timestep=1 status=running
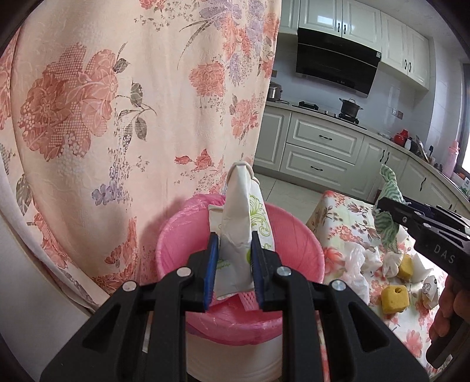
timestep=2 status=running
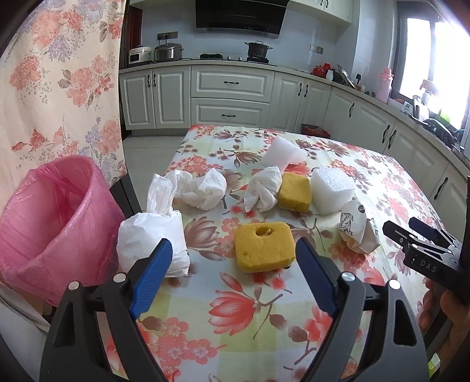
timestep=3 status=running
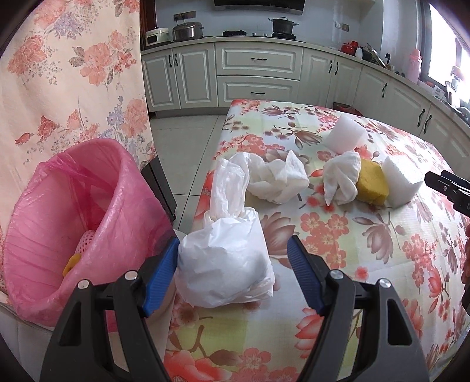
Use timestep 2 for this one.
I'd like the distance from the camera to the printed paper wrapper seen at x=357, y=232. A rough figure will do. 200 mm
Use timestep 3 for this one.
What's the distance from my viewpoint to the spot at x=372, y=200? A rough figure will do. 184 mm
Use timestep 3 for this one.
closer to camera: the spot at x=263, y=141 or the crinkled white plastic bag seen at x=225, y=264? the crinkled white plastic bag seen at x=225, y=264
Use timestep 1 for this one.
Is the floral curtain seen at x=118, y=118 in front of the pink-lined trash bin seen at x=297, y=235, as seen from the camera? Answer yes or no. yes
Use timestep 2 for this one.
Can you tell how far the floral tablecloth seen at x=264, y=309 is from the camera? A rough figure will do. 164 mm
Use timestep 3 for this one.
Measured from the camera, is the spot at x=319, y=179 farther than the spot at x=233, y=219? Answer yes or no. yes
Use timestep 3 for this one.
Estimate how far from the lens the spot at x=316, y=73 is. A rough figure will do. 1206 mm
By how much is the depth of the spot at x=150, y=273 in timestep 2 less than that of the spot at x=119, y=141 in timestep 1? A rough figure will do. 77 mm
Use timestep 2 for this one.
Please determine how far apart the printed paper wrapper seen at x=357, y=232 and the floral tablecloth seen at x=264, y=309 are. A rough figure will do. 155 mm
